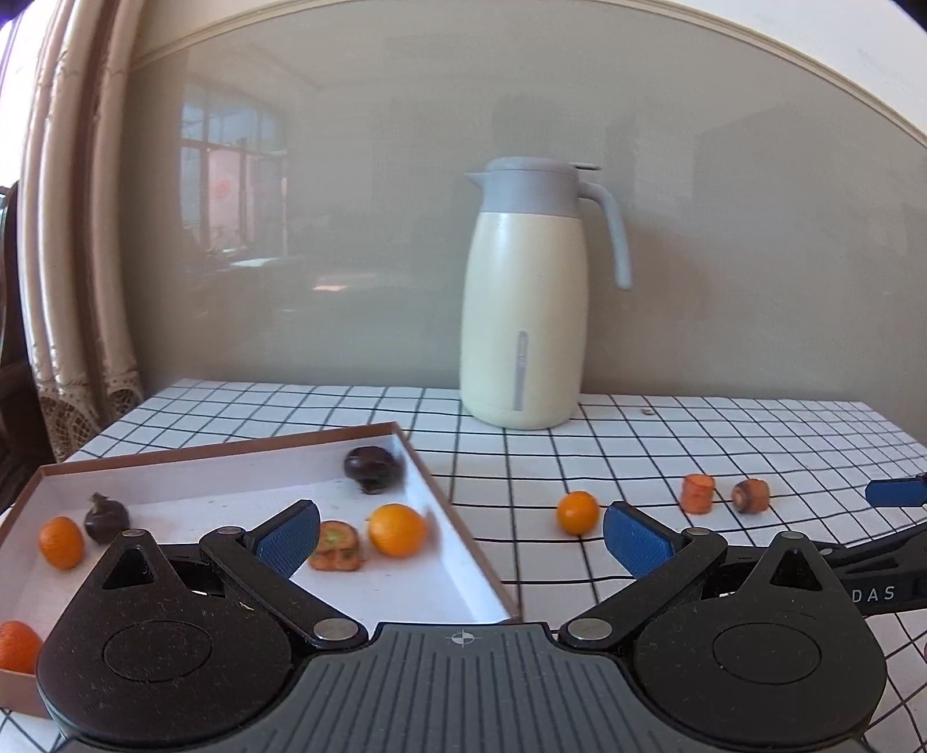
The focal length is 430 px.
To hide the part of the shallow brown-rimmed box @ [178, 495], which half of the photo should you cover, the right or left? left
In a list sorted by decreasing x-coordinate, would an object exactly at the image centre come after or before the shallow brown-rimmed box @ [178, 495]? before
